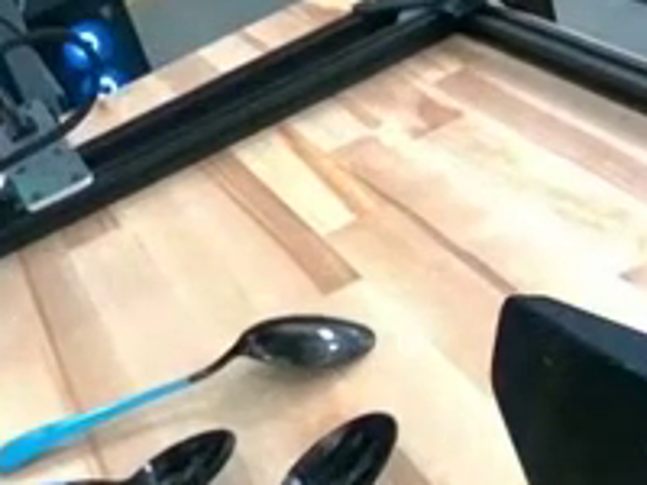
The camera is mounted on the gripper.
- Is the surface at (367,33) further back in the scene than the surface at (59,337)? Answer yes or no.
- Yes.
- Does the surface at (218,257) lie beyond 63 inches of the camera? Answer yes or no.
- No.
- Of the two, the surface at (198,105) and the surface at (4,470), which one is farther back?
- The surface at (198,105).
- What's the z-distance of the surface at (444,370) from the camera, in inches? A rough figure will do.
- ~20 inches.
- Need depth of the surface at (577,227) from the camera. In inches, please. A rough figure will do.
- ~23 inches.
